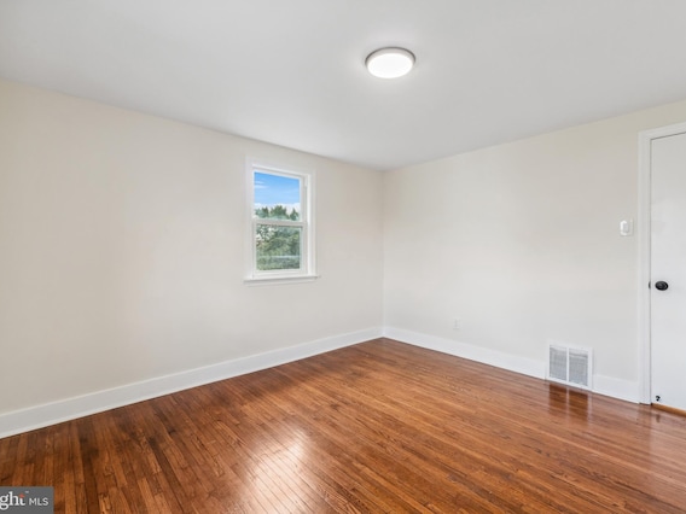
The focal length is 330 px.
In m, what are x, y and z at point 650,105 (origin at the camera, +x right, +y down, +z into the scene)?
(2.45, -1.21, 2.51)

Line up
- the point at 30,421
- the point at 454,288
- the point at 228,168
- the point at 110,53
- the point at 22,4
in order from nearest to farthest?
the point at 22,4 → the point at 110,53 → the point at 30,421 → the point at 228,168 → the point at 454,288

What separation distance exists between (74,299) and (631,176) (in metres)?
4.55

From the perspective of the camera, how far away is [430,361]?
374 cm

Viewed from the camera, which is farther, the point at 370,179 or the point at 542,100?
the point at 370,179

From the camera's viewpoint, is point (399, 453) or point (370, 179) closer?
point (399, 453)

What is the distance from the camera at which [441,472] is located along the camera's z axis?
72.6 inches

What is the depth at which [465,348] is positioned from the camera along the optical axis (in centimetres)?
384

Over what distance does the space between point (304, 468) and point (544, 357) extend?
8.42ft

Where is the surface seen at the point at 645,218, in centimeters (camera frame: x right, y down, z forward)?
(248, -31, 259)

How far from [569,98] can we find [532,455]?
252 centimetres

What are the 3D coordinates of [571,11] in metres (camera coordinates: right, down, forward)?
(1.10, -1.18, 1.53)

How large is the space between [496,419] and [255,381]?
85.3 inches

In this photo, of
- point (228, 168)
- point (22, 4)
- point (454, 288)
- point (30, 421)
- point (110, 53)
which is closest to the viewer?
point (22, 4)

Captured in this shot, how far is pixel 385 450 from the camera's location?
2.06m

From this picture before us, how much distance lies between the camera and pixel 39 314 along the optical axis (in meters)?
2.43

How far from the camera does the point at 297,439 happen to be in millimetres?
2216

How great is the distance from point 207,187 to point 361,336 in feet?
8.91

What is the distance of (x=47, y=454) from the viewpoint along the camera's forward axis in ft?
6.91

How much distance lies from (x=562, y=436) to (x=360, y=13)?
9.33 feet

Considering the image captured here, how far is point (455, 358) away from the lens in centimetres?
381

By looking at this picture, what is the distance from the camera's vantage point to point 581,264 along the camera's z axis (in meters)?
2.94

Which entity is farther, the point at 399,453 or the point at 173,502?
the point at 399,453
